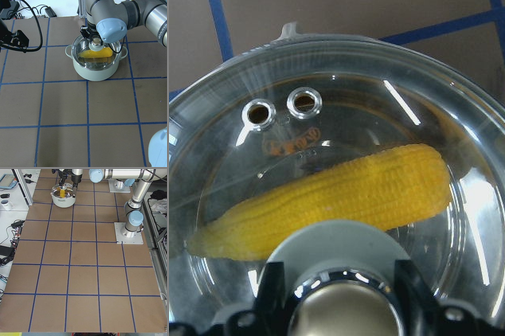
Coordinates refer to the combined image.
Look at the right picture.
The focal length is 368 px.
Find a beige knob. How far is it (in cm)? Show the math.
Pixel: (346, 318)
Edge pixels: (297, 308), (390, 308)
Span in pixels = 390 − 297 = 93 px
Real span ≈ 3.2 cm
Distance = focal length × real span ÷ span in pixels = 368 × 3.2 ÷ 93 = 12.7 cm
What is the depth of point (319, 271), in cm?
13.4
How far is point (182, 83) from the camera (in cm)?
32.0
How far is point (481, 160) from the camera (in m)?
0.21
